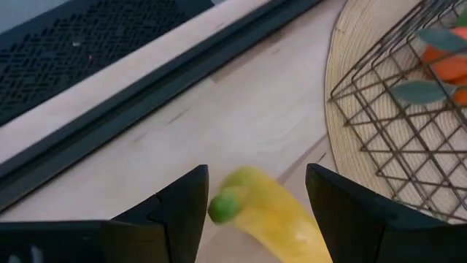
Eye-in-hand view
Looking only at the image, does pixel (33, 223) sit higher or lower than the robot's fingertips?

Lower

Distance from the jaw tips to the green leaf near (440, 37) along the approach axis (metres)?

About 0.114 metres

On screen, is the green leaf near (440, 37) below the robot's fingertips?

No

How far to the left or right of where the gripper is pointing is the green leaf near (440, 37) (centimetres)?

15.9 centimetres to the right

